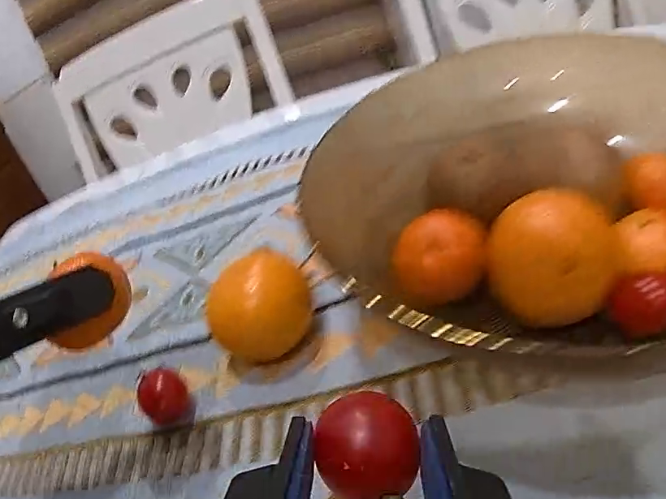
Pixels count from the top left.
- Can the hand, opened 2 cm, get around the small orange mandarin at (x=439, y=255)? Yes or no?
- No.
